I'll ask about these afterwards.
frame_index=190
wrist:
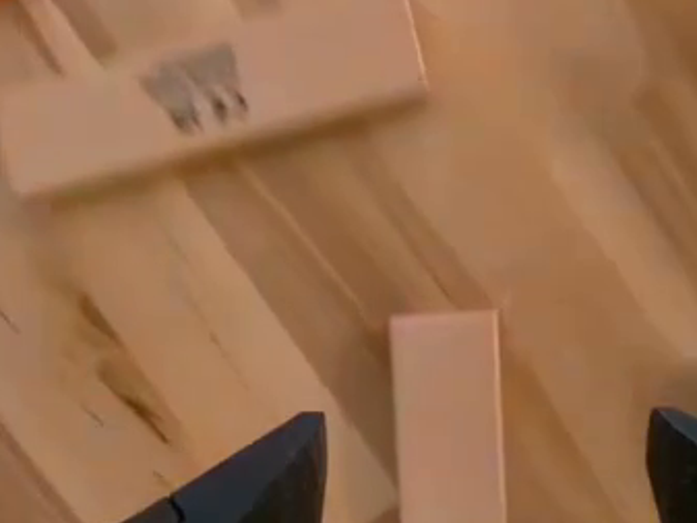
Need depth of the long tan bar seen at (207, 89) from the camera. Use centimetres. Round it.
I'd say 19 cm.
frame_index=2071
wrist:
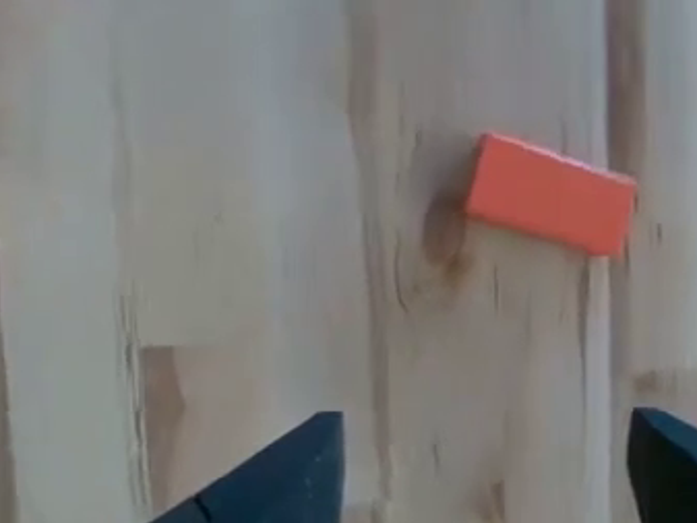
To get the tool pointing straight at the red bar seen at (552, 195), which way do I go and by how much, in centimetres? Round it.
3 cm right and 1 cm up should do it.
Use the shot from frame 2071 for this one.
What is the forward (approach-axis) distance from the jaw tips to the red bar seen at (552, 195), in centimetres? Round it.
15 cm in the pointing direction.
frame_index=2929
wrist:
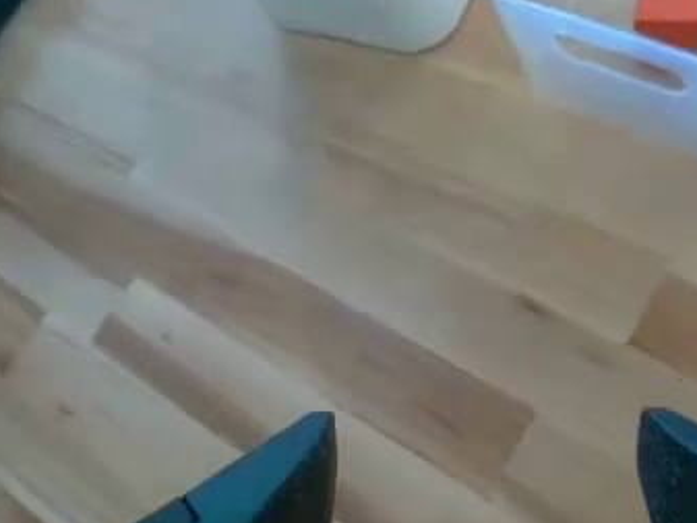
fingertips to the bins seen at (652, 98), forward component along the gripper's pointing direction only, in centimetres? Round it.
Still 20 cm.
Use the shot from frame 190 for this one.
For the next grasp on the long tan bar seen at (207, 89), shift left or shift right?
Left!
